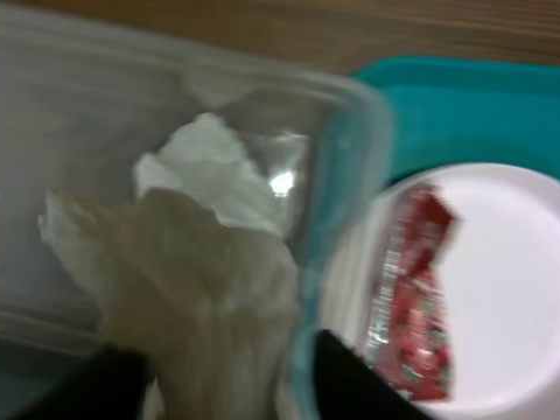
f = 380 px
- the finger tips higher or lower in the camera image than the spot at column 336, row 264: lower
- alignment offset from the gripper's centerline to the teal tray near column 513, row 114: 184 millimeters right and 21 millimeters up
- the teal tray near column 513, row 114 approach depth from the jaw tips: 176 millimeters
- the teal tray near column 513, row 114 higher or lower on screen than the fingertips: higher
